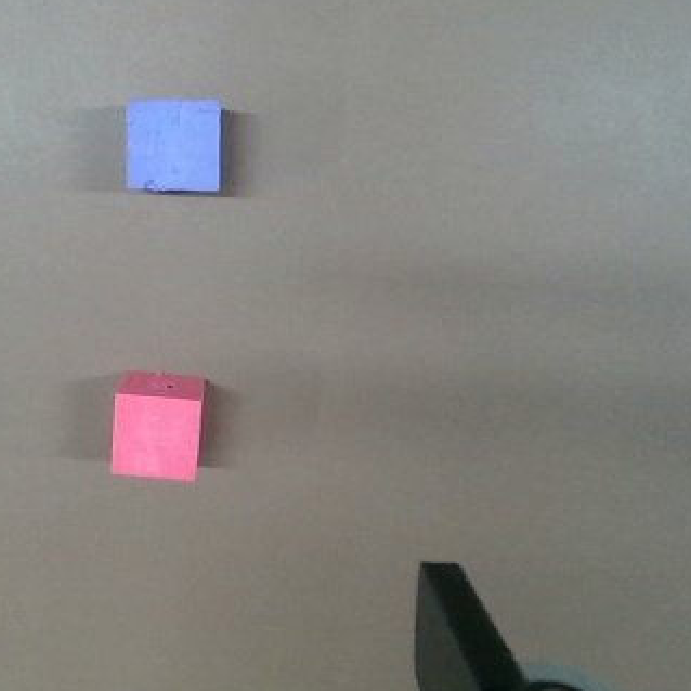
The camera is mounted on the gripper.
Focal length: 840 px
If you pan a magnifier upward starting at the photo's bottom edge, which of the purple-blue block located at (170, 133) or the pinkish-red block located at (157, 434) does it pass over first? the pinkish-red block
Reading the photo row by row from the top, which of the purple-blue block located at (170, 133) or the pinkish-red block located at (157, 434) would you reach first? the purple-blue block
